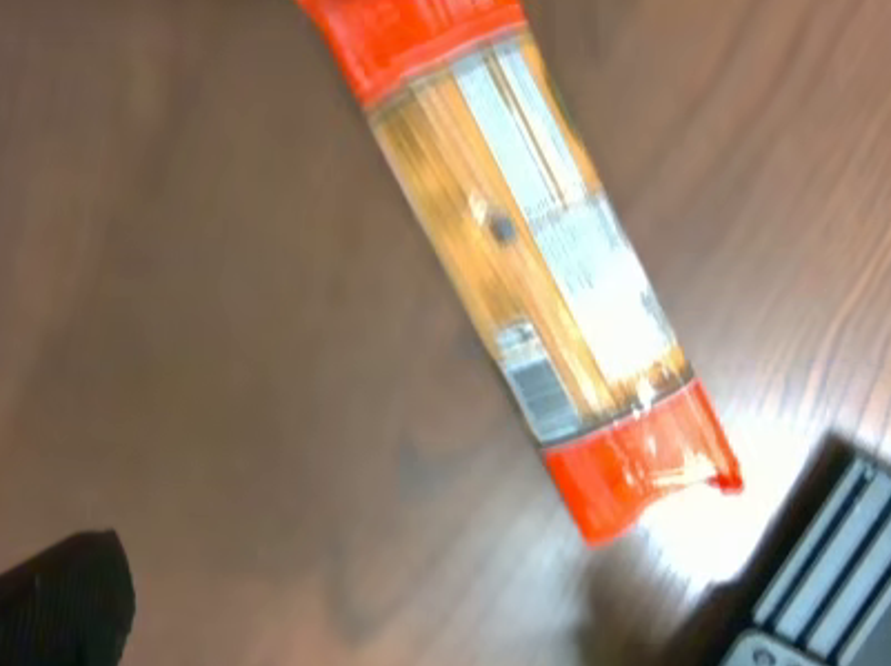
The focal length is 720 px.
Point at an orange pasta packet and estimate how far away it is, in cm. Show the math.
Position in the image: (412, 3)
Edges: (438, 252), (593, 169)
Span in pixels = √((593 - 438)² + (252 - 169)²) = 176 px
True span ≈ 8.2 cm
Depth = focal length · true span / span in pixels = 720 · 8.2 / 176 = 33.5 cm
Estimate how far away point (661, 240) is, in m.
0.364
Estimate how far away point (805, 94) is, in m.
0.353
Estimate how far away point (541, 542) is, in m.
0.389
